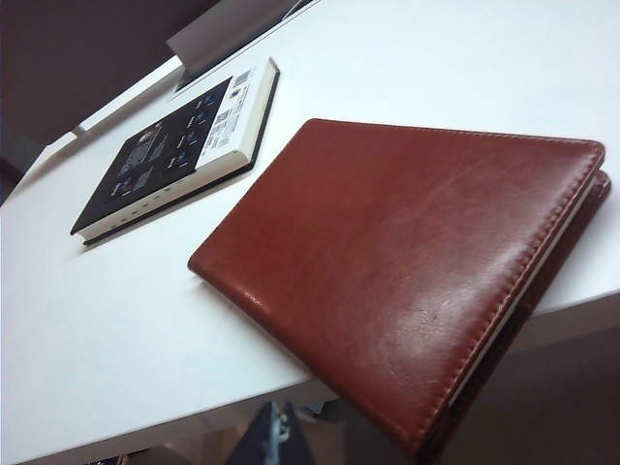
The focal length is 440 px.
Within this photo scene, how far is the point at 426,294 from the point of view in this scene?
0.185m

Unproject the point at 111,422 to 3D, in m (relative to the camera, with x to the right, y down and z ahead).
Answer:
(-0.129, 0.121, 0.279)

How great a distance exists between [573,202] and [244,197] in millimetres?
220

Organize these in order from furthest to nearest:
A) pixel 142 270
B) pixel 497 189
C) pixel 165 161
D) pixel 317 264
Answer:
1. pixel 165 161
2. pixel 142 270
3. pixel 317 264
4. pixel 497 189

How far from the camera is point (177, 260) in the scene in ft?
1.208

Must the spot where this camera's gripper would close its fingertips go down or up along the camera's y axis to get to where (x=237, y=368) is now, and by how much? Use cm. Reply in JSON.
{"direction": "down", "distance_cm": 4.1}

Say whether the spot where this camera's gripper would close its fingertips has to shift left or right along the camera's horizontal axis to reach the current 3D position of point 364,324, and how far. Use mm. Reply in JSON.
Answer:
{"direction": "right", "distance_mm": 31}

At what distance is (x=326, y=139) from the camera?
1.028 feet

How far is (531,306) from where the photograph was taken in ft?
0.582

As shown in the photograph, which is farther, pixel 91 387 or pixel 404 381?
pixel 91 387

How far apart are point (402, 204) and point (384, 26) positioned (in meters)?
0.283

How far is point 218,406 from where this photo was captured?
0.790 ft

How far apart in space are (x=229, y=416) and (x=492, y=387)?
31.69 inches

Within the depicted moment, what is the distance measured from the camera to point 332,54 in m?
0.463

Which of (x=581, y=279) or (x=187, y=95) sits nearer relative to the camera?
(x=581, y=279)

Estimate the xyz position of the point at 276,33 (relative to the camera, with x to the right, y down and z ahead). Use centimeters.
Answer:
(-5.5, -27.8, 62.3)

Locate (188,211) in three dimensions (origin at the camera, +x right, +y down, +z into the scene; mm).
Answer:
(-120, -18, 416)

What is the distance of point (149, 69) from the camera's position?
2.676ft

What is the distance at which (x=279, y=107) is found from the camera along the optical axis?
456 mm

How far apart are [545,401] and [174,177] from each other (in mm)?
797

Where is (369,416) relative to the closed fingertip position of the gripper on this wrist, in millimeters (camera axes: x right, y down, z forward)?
(30, 34, 75)

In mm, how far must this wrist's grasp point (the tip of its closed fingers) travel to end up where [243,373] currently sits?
158

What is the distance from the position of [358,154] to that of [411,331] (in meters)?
0.135

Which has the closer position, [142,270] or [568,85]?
[568,85]

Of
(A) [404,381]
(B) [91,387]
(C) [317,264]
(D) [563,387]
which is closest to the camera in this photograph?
(A) [404,381]

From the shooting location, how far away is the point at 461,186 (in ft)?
0.698

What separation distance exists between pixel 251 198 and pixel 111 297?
6.69 inches
